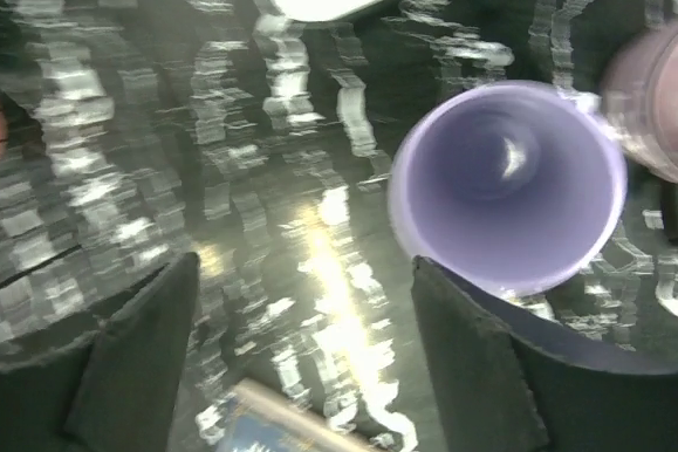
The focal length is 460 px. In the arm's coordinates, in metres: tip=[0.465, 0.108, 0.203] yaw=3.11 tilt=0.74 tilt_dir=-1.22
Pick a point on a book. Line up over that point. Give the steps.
Book: at (275, 442)
Where the gripper would land: (394, 184)
Error right in the picture: about -0.094 m
Error up in the picture: about -0.226 m
Picture right, in the arm's axes = (cos(yaw), sin(yaw)) = (cos(3.11), sin(3.11)) = (-1.000, 0.032)
Picture up, in the arm's axes = (-sin(yaw), cos(yaw)) = (-0.032, -1.000)
Move = error right * picture right + error up * picture up = -0.094 * (-1.000, 0.032) + (-0.226) * (-0.032, -1.000) = (0.101, 0.223) m
New position = tip + move = (0.465, 0.108) + (0.101, 0.223) = (0.566, 0.331) m
Length of the move = sqrt(0.101^2 + 0.223^2) = 0.245 m
Already lined up (within 0.02 m)? 0.245 >= 0.02, so no
